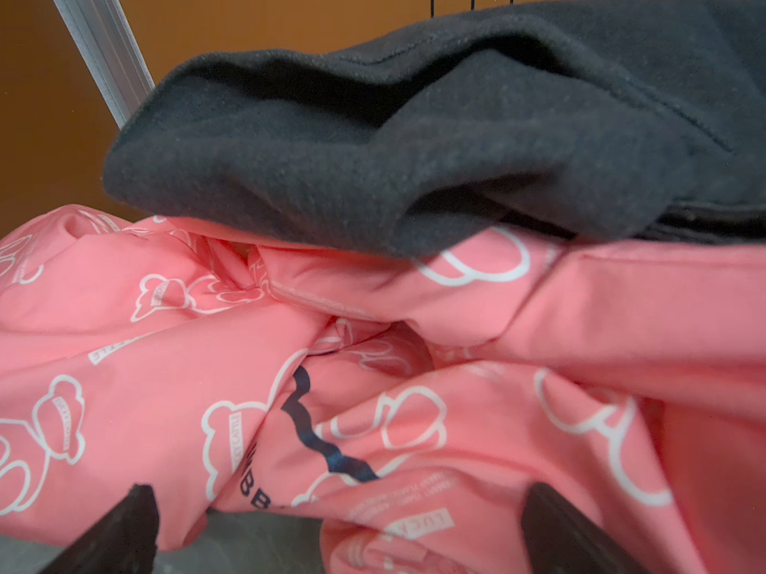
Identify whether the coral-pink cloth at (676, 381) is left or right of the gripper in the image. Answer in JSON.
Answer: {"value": "right"}
